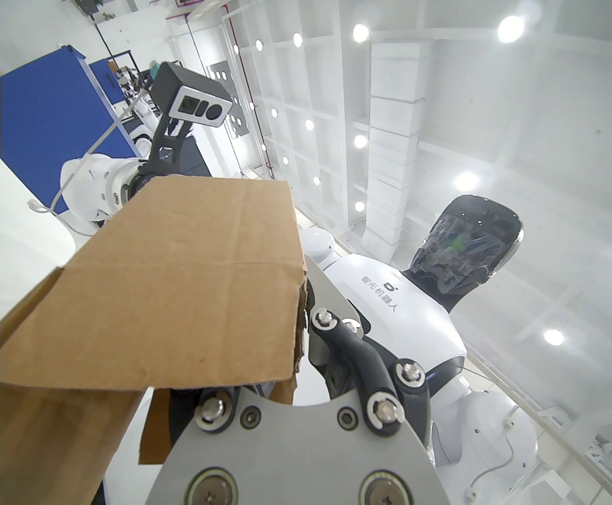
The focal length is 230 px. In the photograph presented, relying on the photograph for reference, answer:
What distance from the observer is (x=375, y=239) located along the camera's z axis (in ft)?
17.516

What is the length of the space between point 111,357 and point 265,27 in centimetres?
718.2

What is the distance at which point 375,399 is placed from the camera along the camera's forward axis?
60mm

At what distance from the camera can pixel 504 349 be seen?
13.667 ft

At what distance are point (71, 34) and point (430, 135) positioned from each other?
22.197 ft

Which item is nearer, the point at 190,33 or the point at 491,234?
the point at 491,234

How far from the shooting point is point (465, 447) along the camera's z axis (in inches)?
11.85

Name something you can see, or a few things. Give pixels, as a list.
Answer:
- flat carton panel [180, 281]

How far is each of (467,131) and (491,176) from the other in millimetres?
721

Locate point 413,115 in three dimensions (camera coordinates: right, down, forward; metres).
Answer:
(1.751, -2.165, 3.352)

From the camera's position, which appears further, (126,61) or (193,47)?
(193,47)

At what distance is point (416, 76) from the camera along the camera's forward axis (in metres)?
3.015

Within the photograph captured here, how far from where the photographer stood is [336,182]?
5842mm

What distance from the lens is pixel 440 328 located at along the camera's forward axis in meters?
0.370

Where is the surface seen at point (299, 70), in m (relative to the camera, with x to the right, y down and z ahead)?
(0.034, -4.123, 4.849)

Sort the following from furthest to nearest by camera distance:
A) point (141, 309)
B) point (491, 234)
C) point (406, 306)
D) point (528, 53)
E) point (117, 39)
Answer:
point (117, 39), point (528, 53), point (491, 234), point (406, 306), point (141, 309)

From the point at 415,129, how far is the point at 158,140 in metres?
4.316

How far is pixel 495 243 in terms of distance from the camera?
1.399 feet
